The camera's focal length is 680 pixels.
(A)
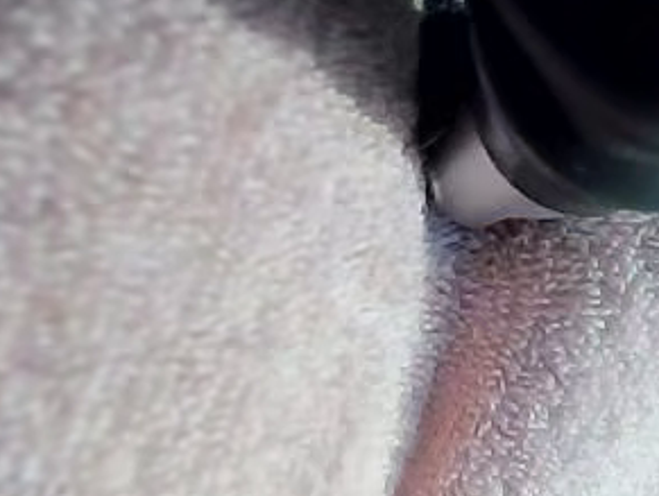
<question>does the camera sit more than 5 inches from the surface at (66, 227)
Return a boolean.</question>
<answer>false</answer>
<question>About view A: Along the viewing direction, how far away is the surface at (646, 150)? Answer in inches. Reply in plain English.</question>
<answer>Close to 2.5 inches.</answer>
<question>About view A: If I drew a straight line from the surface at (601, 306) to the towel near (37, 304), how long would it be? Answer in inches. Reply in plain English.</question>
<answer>~2.6 inches</answer>
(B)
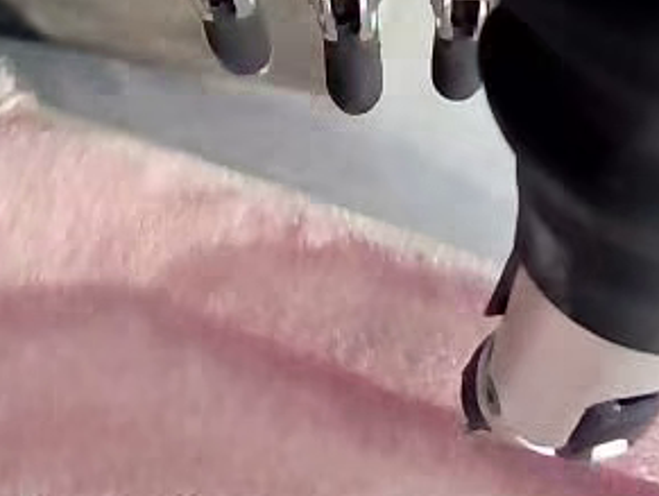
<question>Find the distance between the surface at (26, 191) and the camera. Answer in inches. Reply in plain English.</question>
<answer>The surface at (26, 191) sits about 9.2 inches away.</answer>
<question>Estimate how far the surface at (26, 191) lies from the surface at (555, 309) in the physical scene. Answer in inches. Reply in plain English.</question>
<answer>The distance is about 7.7 inches.</answer>
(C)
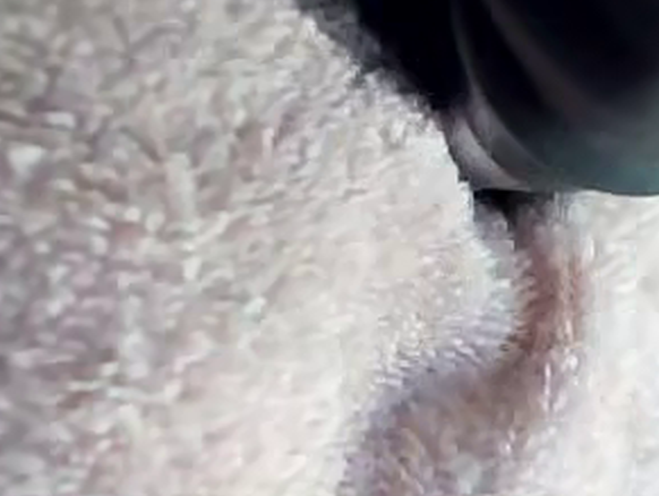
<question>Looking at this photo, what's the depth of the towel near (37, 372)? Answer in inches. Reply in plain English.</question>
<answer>Close to 3.1 inches.</answer>
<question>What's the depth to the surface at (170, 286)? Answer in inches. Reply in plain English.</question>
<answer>Roughly 3.2 inches from the viewpoint.</answer>
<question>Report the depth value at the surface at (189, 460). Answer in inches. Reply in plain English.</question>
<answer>3.2 inches from the camera.</answer>
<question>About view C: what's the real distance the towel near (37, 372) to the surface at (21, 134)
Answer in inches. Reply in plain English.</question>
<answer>Roughly 1.0 inches in a straight line.</answer>
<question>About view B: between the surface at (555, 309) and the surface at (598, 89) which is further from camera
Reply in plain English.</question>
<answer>The surface at (555, 309), I'd say.</answer>
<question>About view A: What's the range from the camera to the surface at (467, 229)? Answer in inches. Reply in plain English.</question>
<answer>It's 3.3 inches away.</answer>
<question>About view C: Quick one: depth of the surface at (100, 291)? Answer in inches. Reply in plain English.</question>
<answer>Its depth is about 3.2 inches.</answer>
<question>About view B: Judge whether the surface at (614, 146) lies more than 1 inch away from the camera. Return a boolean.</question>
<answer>true</answer>
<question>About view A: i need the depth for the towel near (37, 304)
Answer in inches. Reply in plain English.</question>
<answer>I'd estimate 3.0 inches.</answer>
